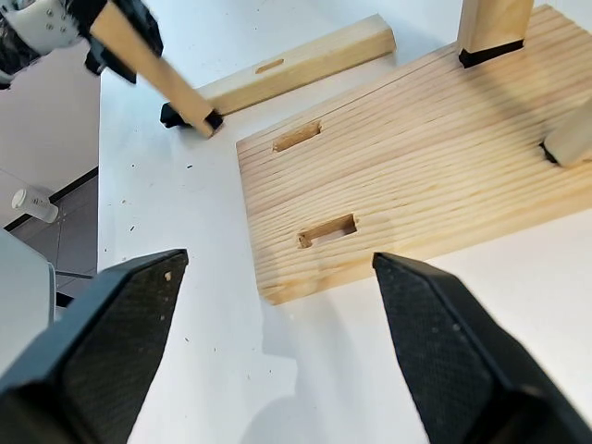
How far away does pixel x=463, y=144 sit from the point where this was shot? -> 0.16 m
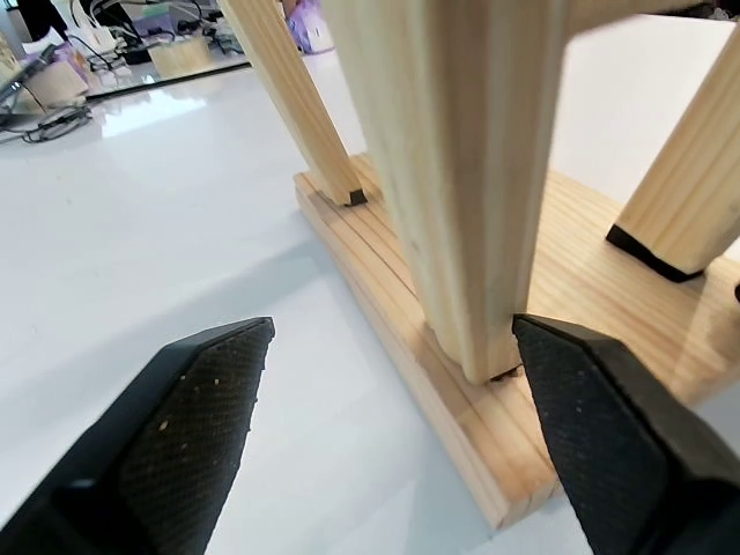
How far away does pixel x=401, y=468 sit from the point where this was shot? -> 0.12 m
